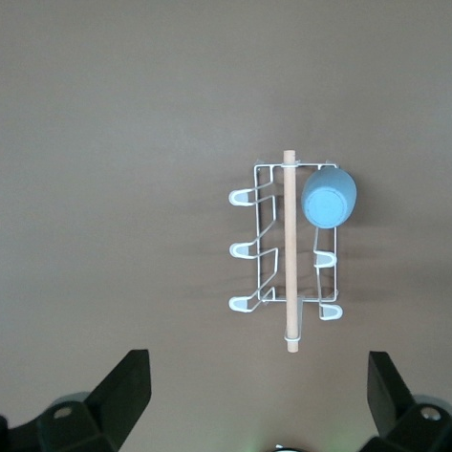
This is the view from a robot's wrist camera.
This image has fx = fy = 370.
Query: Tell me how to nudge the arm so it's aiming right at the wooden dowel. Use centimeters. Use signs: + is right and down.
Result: [+2, -1]
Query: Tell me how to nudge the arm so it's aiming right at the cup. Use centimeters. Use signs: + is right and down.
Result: [+7, -8]
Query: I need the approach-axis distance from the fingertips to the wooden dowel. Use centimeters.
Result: 29
